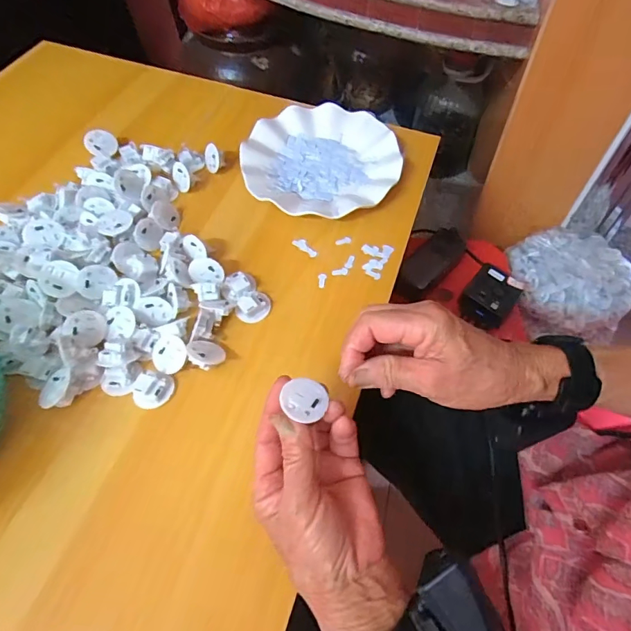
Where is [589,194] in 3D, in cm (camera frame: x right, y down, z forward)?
(50.3, -22.2, 74.2)

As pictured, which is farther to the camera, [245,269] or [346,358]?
[245,269]

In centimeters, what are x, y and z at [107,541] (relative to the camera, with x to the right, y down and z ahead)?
(-14.9, 16.5, 36.5)

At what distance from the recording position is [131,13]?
113.2 cm

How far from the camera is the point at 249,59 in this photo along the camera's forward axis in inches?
40.14

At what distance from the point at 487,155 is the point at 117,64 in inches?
31.67

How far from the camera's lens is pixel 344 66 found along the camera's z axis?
116.1 centimetres

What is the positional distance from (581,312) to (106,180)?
74.5 cm

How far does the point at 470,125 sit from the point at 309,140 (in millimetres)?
613

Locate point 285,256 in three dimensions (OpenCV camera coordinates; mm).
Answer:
(-29, -64, 480)

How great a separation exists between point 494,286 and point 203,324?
454 millimetres

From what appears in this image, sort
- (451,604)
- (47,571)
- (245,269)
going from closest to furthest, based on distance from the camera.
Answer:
1. (451,604)
2. (47,571)
3. (245,269)

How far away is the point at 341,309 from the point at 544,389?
0.21 m

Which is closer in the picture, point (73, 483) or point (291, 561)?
point (291, 561)

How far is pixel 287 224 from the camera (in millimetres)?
498

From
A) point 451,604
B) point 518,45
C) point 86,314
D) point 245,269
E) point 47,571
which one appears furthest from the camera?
point 518,45

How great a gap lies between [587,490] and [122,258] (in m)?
0.46

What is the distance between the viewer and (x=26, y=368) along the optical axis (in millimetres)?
413

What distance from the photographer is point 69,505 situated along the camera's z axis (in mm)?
377

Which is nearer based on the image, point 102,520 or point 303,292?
point 102,520

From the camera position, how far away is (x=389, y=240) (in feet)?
1.57

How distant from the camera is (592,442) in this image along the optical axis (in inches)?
16.33

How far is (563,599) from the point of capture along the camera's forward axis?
0.32 metres
